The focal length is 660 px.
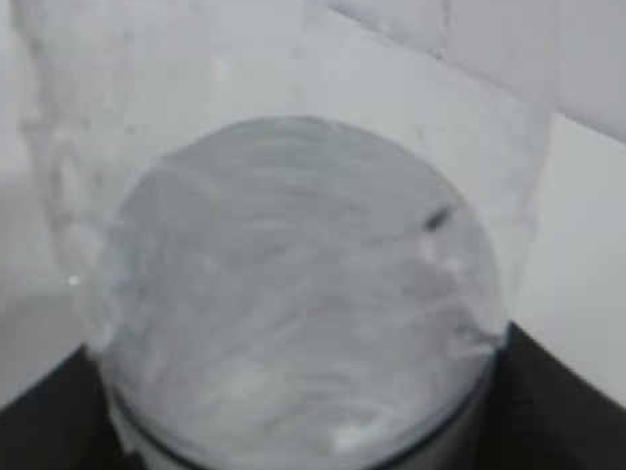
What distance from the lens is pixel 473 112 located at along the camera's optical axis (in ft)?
1.24

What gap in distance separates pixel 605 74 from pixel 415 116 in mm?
102

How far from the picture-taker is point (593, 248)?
0.29 metres

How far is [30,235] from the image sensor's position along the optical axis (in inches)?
11.03

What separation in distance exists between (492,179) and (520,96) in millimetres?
97

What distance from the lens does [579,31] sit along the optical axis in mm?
351

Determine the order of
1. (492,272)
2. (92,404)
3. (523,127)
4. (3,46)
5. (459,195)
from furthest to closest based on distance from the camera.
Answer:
(3,46) → (523,127) → (459,195) → (492,272) → (92,404)

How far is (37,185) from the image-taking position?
1.030 feet

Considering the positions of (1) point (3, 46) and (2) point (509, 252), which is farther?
(1) point (3, 46)

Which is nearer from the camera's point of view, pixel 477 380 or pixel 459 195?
pixel 477 380

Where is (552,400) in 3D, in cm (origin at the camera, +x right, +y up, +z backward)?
(2.9, -2.0, -8.1)

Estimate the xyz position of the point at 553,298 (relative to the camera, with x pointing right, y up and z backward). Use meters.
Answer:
(0.095, -0.025, -0.263)

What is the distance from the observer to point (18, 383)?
22.1 centimetres

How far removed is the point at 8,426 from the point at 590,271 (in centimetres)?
25.0

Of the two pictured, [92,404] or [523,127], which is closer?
[92,404]

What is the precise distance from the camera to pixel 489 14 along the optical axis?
1.318 feet

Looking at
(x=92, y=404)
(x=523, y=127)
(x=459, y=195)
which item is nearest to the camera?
(x=92, y=404)

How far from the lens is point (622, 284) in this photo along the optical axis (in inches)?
10.68

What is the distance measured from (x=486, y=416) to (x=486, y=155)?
10.52 inches

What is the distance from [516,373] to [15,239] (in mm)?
242

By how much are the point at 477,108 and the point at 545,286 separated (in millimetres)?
148

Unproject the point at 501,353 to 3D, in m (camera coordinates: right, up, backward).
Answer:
(0.026, -0.016, -0.093)

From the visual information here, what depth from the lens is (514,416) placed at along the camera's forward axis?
0.08 metres
